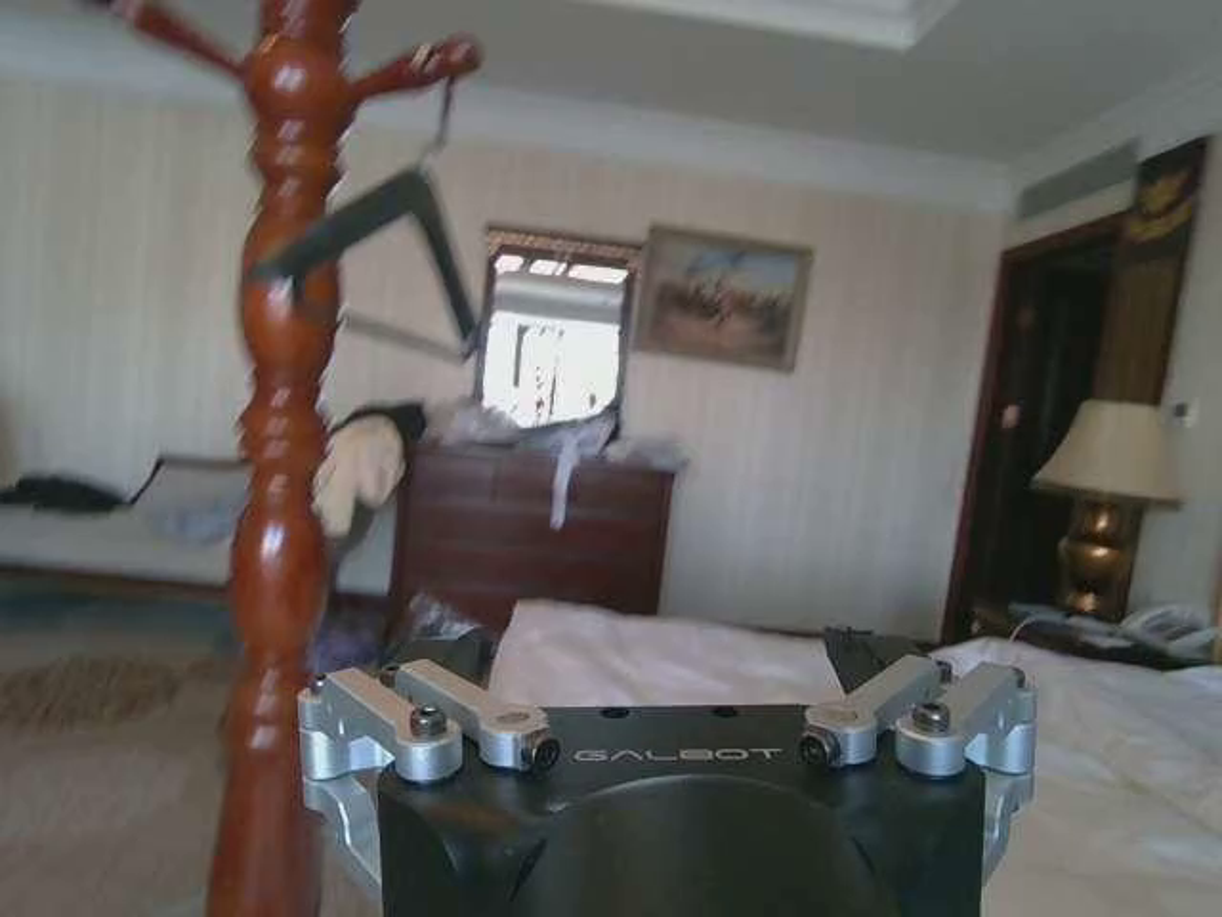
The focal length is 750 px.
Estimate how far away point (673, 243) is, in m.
3.659
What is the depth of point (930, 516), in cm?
388.9
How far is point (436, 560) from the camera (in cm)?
322.1
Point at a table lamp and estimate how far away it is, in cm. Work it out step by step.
Location: (1110, 463)
Opposite edges: (1062, 575), (1147, 406)
Apparent size = √((1147 − 1062)² + (575 − 406)²) = 189 px
Real size ≈ 63.0 cm
Distance from the camera = focal length × real size ÷ apparent size = 750 × 63.0 ÷ 189 = 250.0 cm
